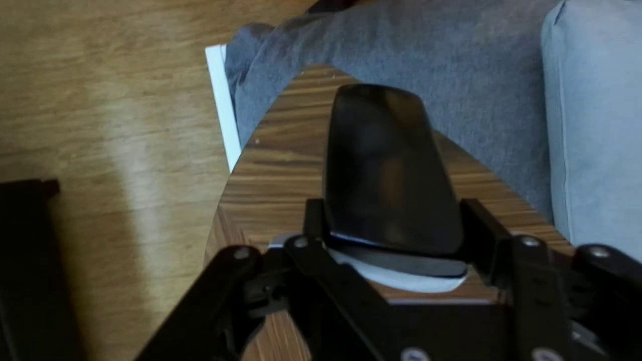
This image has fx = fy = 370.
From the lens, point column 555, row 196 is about 0.76 metres away.
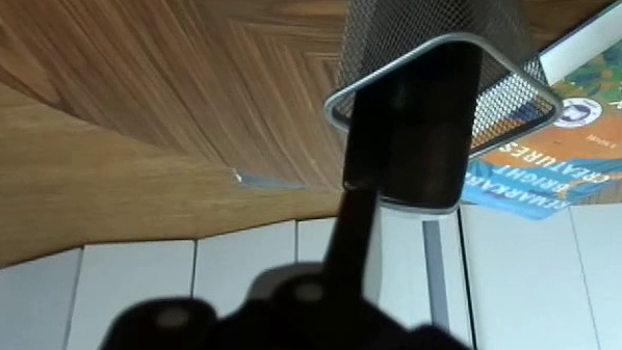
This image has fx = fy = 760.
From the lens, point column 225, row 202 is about 2.52 metres away.
